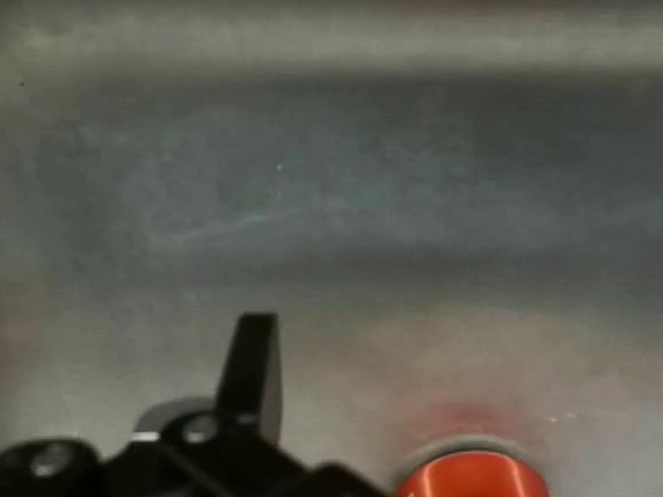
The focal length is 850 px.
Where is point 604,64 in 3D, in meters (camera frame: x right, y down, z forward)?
(0.074, -0.050, 0.227)

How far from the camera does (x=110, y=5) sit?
21.4cm

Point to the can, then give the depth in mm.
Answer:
(475,488), 271 mm

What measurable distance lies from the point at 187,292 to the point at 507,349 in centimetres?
10.2

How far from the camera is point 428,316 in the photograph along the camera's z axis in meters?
0.262

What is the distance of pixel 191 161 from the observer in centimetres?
23.6

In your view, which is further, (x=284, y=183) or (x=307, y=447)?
(x=307, y=447)

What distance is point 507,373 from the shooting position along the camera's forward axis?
273mm

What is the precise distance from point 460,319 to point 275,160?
0.077 meters

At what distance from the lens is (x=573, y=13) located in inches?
8.67

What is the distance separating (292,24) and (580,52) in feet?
0.253

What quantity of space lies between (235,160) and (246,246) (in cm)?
2.7

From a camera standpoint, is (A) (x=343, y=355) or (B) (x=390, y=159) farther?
(A) (x=343, y=355)

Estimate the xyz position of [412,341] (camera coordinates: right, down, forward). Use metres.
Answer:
(0.025, 0.029, 0.266)

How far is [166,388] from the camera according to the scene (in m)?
0.269

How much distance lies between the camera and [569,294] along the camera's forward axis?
0.851ft

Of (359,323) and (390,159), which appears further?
(359,323)

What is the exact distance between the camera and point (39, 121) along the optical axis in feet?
0.735
